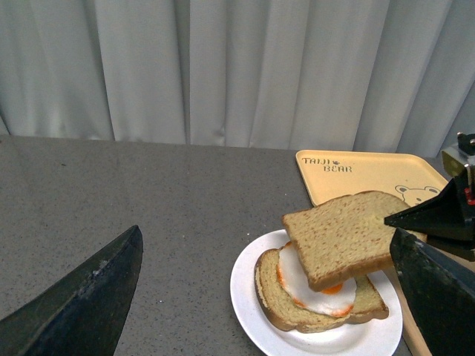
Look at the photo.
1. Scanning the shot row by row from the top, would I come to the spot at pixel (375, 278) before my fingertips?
No.
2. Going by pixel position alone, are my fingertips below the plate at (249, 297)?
No.
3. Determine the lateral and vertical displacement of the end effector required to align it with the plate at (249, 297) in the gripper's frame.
Move the gripper 0.004 m to the right and 0.225 m down.
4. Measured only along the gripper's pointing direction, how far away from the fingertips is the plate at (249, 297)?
0.156 m or so.
